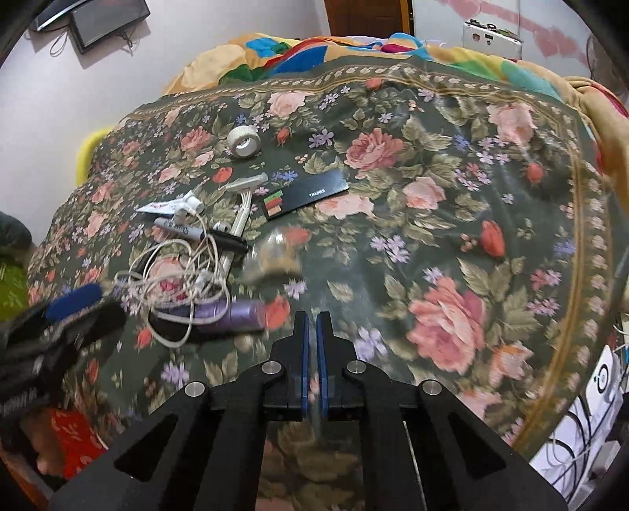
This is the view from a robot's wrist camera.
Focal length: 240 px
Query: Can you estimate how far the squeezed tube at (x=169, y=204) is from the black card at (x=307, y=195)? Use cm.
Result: 15.5 cm.
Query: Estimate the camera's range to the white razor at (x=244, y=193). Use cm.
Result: 21.7 cm.
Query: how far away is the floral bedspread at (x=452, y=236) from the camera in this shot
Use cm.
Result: 15.4 cm.
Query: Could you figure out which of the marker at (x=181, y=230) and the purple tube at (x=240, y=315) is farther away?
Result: The marker.
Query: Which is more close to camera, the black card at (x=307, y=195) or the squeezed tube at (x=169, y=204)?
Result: The black card.
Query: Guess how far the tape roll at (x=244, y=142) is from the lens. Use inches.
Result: 9.8 in.
